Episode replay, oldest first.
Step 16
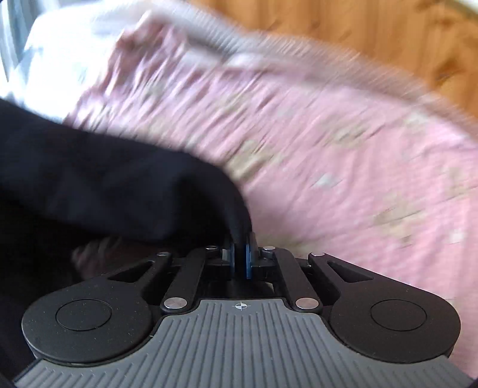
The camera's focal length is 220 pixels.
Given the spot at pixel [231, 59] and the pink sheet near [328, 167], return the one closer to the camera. the pink sheet near [328, 167]
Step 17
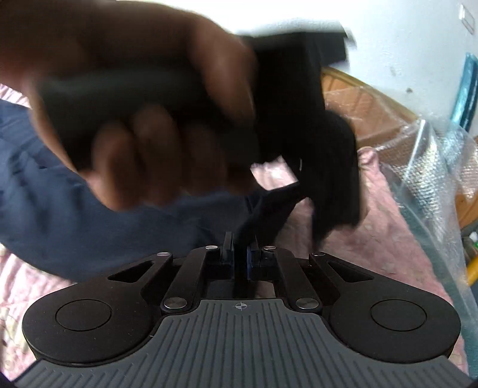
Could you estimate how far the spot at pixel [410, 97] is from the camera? roughly 46.9 centimeters
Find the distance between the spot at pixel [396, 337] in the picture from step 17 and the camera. roughly 3.8 centimeters
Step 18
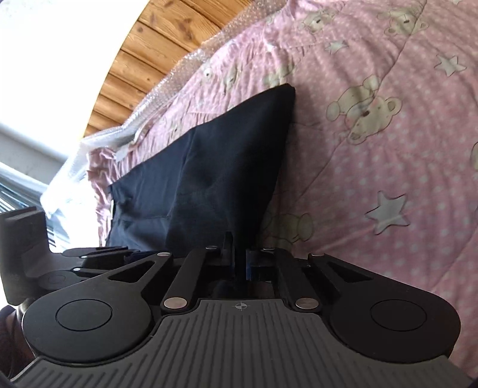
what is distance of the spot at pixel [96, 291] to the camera roughly 5.6 centimeters
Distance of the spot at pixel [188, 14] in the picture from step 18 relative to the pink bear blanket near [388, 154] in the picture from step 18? roughly 43.5 centimeters
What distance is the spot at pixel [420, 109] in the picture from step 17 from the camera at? roughly 48.2 centimeters
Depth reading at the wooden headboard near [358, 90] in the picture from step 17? roughly 46.8 centimeters
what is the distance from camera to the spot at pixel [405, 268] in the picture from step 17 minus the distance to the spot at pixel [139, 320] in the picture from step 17 roughly 25.4 centimeters
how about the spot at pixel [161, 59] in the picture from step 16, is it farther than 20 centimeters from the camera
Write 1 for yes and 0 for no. 1
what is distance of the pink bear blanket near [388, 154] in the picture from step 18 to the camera roughly 11.5 centimeters
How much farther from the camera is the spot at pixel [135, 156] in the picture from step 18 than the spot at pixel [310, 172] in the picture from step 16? 34.1 centimeters
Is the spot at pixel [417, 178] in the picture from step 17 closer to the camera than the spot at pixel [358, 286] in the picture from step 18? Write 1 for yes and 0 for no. 0
